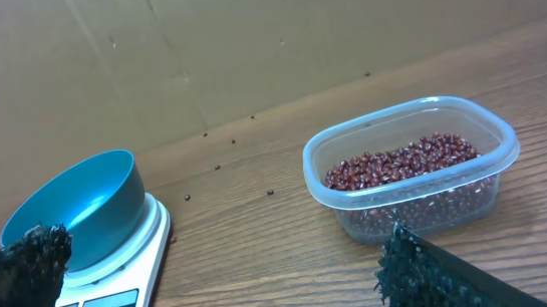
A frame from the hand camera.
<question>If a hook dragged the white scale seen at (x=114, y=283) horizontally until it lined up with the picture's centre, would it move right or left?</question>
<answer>right</answer>
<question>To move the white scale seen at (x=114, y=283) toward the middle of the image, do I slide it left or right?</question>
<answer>right</answer>
